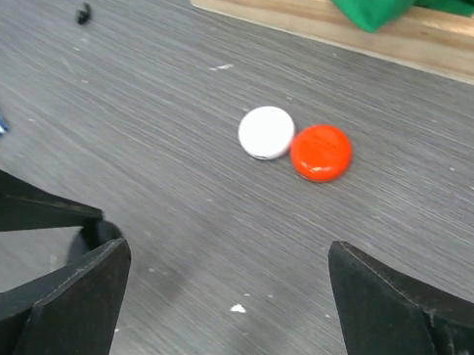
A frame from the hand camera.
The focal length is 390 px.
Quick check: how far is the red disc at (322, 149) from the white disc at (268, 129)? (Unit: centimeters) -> 5.1 cm
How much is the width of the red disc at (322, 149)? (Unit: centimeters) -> 4.9 cm
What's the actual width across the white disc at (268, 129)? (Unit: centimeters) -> 4.9 cm
